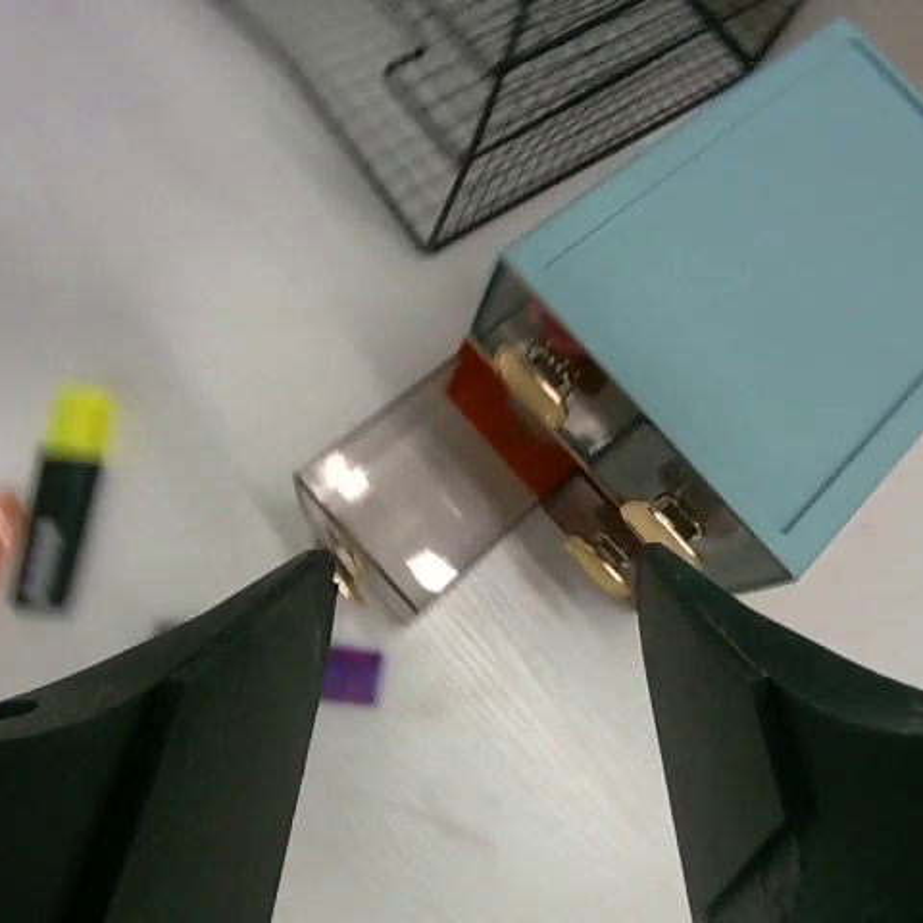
how far away is the teal-topped drawer box @ (745, 322) from the camera in this shot

11.8 inches

how wide would u say the yellow cap @ (81, 418) is

1.1 inches

how long the yellow-capped black marker @ (70, 460) is?

4.2 inches

What's the range from the camera to the yellow cap @ (81, 418)?

14.1 inches

What's the z-distance of the yellow-capped black marker @ (70, 460) from the camera?

13.6 inches

